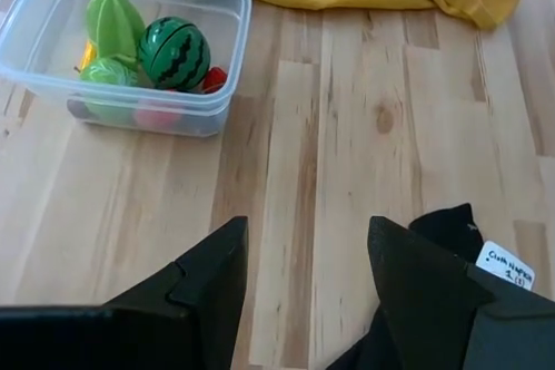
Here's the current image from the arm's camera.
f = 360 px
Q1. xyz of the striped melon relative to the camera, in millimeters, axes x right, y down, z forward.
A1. (-89, -99, 294)

